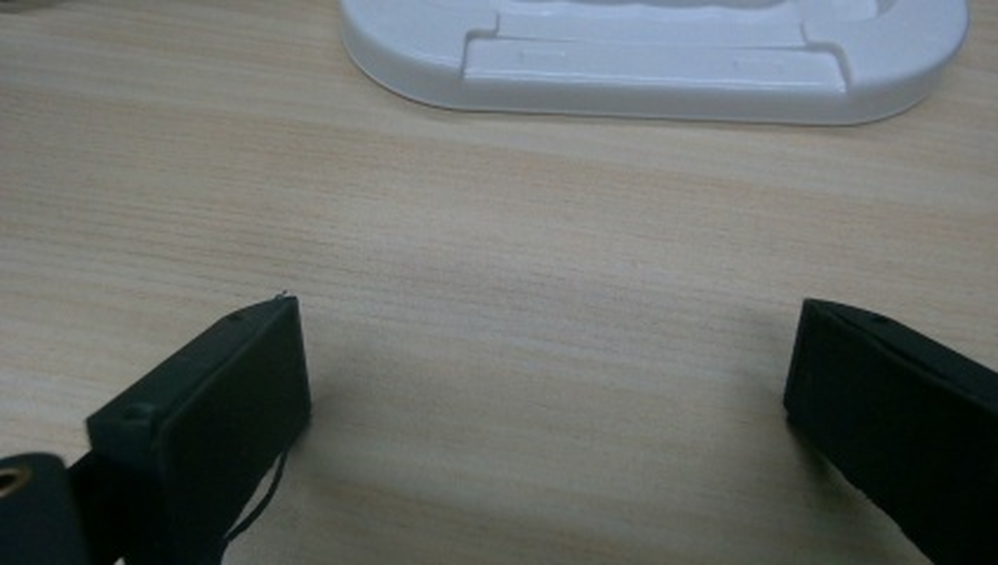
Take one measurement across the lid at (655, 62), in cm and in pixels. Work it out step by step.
Actual size ~ 14.9 cm
Edge pixels: (354, 62), (949, 62)
Size in the image = 949 - 354 = 595 px
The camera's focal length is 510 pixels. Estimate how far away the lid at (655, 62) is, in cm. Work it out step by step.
Distance from the camera = focal length * actual size / size in the image = 510 * 14.9 / 595 = 12.8 cm
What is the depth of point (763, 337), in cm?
10.4
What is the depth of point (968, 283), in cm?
11.0
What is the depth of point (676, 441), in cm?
9.5
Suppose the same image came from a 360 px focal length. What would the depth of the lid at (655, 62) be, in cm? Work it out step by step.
Distance from the camera = focal length * actual size / size in the image = 360 * 14.9 / 595 = 9.0 cm
